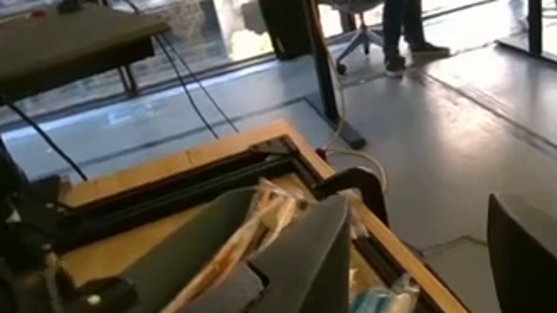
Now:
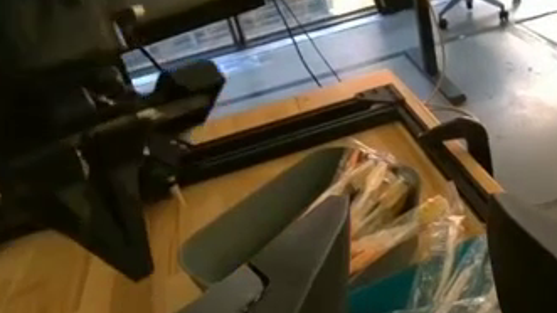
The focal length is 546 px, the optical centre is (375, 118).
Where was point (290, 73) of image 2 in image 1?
[185, 121]
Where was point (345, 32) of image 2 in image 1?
[243, 79]
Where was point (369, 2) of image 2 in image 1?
[267, 48]
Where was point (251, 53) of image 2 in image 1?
[144, 101]
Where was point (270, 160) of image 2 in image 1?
[158, 219]
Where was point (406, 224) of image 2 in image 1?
hidden
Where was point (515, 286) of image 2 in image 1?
on the gripper
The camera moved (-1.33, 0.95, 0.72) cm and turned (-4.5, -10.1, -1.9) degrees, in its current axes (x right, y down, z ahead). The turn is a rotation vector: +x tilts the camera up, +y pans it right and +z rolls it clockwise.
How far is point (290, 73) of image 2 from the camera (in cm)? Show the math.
In image 1: (185, 121)
Lens distortion: small
With the camera's turn undone = (185, 121) rotated by (4.5, 10.1, 1.9) degrees = (288, 74)
Shift in x = 288 - 290 = -2 px, too small to triangulate
Estimated depth ≈ 323.8 cm
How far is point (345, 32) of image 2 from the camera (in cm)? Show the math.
In image 1: (243, 79)
Lens distortion: small
With the camera's turn undone = (243, 79) rotated by (4.5, 10.1, 1.9) degrees = (343, 34)
Shift in x = 343 - 345 = -2 px, too small to triangulate
Estimated depth ≈ 368.1 cm
